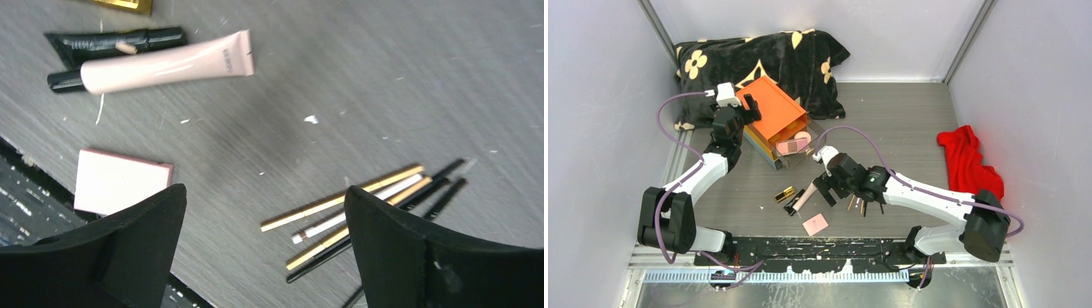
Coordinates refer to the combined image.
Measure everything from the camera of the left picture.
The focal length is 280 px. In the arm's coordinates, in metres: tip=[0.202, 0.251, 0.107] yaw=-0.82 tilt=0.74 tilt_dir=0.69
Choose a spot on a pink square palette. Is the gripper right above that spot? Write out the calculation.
Pink square palette: at (121, 181)
Where the gripper would land: (259, 163)
Offset right in the image ≈ -0.116 m
Offset up in the image ≈ -0.012 m
Image right, in the arm's axes = (cos(yaw), sin(yaw)) = (cos(-0.82), sin(-0.82)) = (0.682, -0.731)
Image up, in the arm's axes = (-sin(yaw), cos(yaw)) = (0.731, 0.682)
Move = offset right × image right + offset up × image up = -0.116 × (0.682, -0.731) + (-0.012) × (0.731, 0.682) = (-0.088, 0.077) m
Target = tip + move = (0.202, 0.251) + (-0.088, 0.077) = (0.114, 0.328) m
Length of the move = √((-0.088)² + 0.077²) = 0.117 m
Lined up (within 0.02 m)? 0.117 ≥ 0.02, so no
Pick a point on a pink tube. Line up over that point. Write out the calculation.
Pink tube: at (167, 62)
Where the gripper would land: (259, 163)
Offset right in the image ≈ -0.068 m
Offset up in the image ≈ 0.080 m
Image right, in the arm's axes = (cos(yaw), sin(yaw)) = (cos(-0.82), sin(-0.82)) = (0.682, -0.731)
Image up, in the arm's axes = (-sin(yaw), cos(yaw)) = (0.731, 0.682)
Move = offset right × image right + offset up × image up = -0.068 × (0.682, -0.731) + 0.080 × (0.731, 0.682) = (0.012, 0.104) m
Target = tip + move = (0.202, 0.251) + (0.012, 0.104) = (0.214, 0.355) m
Length of the move = √(0.012² + 0.104²) = 0.105 m
Already lined up (within 0.02 m)? 0.105 ≥ 0.02, so no
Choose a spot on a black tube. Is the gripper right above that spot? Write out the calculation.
Black tube: at (115, 40)
Where the gripper would land: (259, 163)
Offset right in the image ≈ -0.105 m
Offset up in the image ≈ 0.096 m
Image right, in the arm's axes = (cos(yaw), sin(yaw)) = (cos(-0.82), sin(-0.82)) = (0.682, -0.731)
Image up, in the arm's axes = (-sin(yaw), cos(yaw)) = (0.731, 0.682)
Move = offset right × image right + offset up × image up = -0.105 × (0.682, -0.731) + 0.096 × (0.731, 0.682) = (-0.001, 0.142) m
Target = tip + move = (0.202, 0.251) + (-0.001, 0.142) = (0.201, 0.393) m
Length of the move = √((-0.001)² + 0.142²) = 0.142 m
Lined up (within 0.02 m)? 0.142 ≥ 0.02, so no
